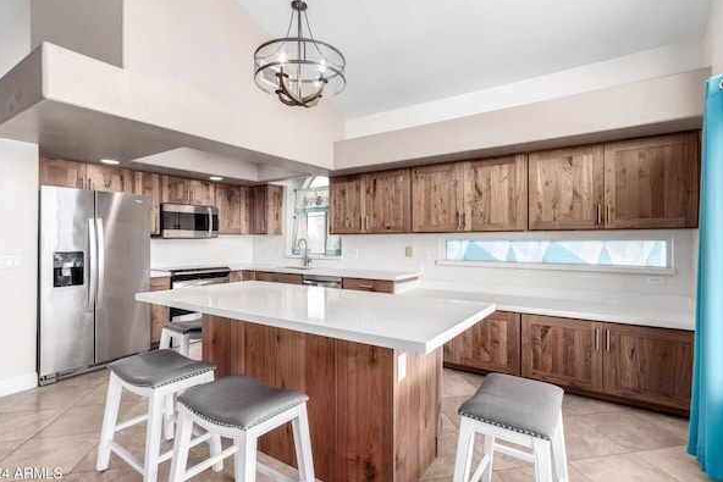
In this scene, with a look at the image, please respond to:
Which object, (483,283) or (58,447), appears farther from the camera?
(483,283)

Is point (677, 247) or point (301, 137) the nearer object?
point (677, 247)

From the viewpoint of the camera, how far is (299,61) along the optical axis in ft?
6.11

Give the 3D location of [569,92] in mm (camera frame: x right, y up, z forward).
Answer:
(1827, 1306, 3176)

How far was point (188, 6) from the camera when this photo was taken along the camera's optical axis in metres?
2.82

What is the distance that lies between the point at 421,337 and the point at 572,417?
2068mm

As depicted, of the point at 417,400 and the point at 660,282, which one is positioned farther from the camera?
the point at 660,282

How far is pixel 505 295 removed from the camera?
3.60m

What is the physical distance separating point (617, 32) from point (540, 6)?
0.65 m

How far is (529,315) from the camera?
10.1 ft

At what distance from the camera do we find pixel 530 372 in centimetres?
311

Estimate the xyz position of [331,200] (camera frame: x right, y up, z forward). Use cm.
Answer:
(-37, 50, 458)

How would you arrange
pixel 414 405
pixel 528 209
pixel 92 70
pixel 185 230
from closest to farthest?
pixel 414 405
pixel 92 70
pixel 528 209
pixel 185 230

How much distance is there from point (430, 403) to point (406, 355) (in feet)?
1.61

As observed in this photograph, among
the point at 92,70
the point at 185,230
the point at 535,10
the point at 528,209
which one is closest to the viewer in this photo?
the point at 92,70

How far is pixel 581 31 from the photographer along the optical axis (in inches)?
110

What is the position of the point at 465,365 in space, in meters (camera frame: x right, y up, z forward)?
(0.99, -1.17, 3.46)

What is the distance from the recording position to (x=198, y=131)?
9.18 ft

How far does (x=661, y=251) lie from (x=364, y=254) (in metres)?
2.99

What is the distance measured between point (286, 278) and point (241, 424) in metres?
3.45

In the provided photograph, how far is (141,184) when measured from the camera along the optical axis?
441 centimetres

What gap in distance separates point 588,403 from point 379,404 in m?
2.12

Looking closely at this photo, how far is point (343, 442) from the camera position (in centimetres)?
188
